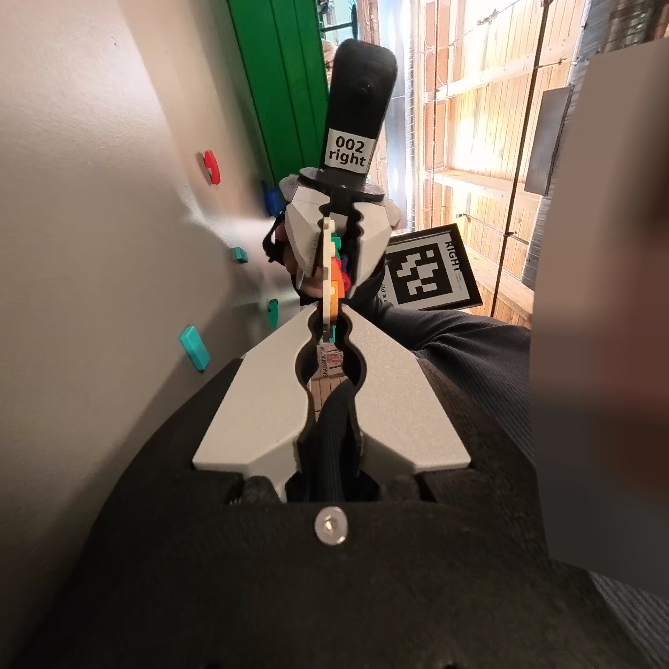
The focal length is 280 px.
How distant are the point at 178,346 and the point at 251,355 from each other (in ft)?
0.093

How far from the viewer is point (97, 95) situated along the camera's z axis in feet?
0.279

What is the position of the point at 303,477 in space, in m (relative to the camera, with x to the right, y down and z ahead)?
(-0.026, 0.120, 0.235)

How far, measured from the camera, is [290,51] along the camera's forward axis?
1.141 feet

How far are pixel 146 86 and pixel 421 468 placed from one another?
17.1 cm

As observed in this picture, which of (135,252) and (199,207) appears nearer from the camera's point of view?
(135,252)

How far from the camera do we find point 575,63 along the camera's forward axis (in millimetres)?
1840

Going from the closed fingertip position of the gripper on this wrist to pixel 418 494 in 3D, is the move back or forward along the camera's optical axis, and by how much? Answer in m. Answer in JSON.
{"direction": "back", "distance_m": 0.094}

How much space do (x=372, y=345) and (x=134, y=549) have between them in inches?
3.13

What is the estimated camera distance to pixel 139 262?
8.9 cm

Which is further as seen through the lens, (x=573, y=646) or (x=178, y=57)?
(x=178, y=57)

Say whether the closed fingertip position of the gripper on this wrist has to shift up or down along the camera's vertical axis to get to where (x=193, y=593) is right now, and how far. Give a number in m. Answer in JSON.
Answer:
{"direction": "down", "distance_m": 0.054}

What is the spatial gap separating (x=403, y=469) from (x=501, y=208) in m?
5.116

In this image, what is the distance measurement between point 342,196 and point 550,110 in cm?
290.3

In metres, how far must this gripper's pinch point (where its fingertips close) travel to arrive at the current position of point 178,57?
0.161

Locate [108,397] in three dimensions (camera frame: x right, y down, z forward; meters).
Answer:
(-0.055, 0.016, 0.069)

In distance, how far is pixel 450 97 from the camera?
14.570 feet

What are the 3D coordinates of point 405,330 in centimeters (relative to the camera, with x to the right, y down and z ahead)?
(11.1, -0.6, 44.0)

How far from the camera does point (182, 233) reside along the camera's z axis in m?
0.120

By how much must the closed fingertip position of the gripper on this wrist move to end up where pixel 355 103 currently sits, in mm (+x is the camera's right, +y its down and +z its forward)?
(15, -156, 56)

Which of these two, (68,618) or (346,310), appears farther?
(346,310)

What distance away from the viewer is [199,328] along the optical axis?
120 millimetres

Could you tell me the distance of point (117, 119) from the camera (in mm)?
92

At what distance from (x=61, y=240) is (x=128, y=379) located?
0.119 ft

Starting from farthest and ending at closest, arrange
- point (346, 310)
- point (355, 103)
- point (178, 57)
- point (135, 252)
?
point (355, 103)
point (178, 57)
point (346, 310)
point (135, 252)

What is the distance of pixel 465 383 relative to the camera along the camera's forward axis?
1.026 feet

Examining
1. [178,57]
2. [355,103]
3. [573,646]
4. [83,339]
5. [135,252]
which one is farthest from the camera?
[355,103]
